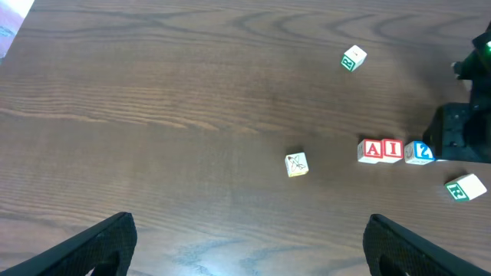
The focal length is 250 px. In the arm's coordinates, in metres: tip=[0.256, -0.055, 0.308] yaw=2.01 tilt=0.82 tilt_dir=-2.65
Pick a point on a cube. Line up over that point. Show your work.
Cube: pixel (466, 188)
Spot straight below the gripper: (256, 231)
Gap right in the image ≈ 0.310 m
Gap up in the image ≈ 0.063 m
Image right, in the arm's axes = (cos(yaw), sin(yaw)) = (cos(2.01), sin(2.01)) = (-0.425, 0.905)
Image up, in the arm's axes = (-sin(yaw), cos(yaw)) = (-0.905, -0.425)
Move = gap right * image right + gap up * image up = 0.310 * (-0.425, 0.905) + 0.063 * (-0.905, -0.425) = (-0.189, 0.254) m
Target = tip + move = (0.256, -0.055) + (-0.189, 0.254) = (0.067, 0.199) m
Distance to move = sqrt((-0.189)^2 + 0.254^2) = 0.317 m
Lined up to begin with (within 0.02 m)? 0.317 >= 0.02, so no
